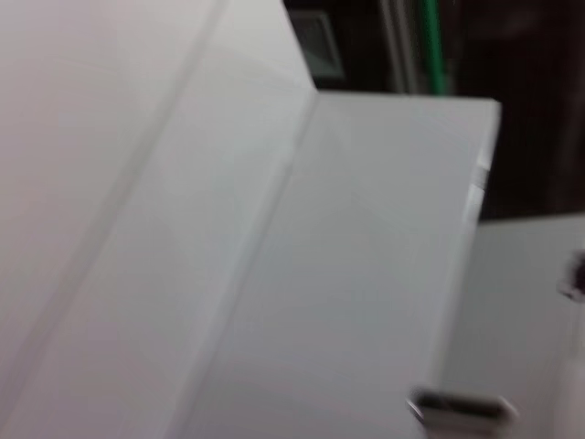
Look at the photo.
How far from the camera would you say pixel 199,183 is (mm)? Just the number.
912
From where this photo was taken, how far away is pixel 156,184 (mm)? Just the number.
815
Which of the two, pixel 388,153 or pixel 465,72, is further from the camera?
pixel 465,72
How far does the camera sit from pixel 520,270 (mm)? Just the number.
1580
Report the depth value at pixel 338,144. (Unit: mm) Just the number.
1190
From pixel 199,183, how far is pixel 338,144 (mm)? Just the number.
390
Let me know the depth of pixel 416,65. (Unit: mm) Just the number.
2989
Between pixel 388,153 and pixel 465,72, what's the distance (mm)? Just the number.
2569
